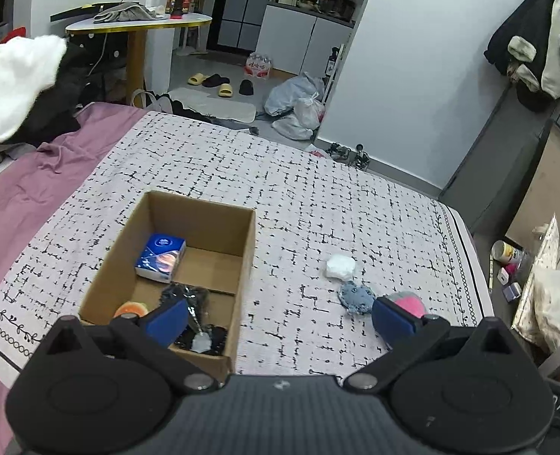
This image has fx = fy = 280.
**Question:** Hey, which is nearer the camera, the spot at [253, 118] or the spot at [202, 60]?
**Answer:** the spot at [253, 118]

**Question:** Camera-to-spot at [488, 146] range? Roughly is fine.
**Answer:** about 118cm

**Question:** Determine whether the spot at [386, 403] or the spot at [227, 90] is closer to the camera.
**Answer:** the spot at [386, 403]

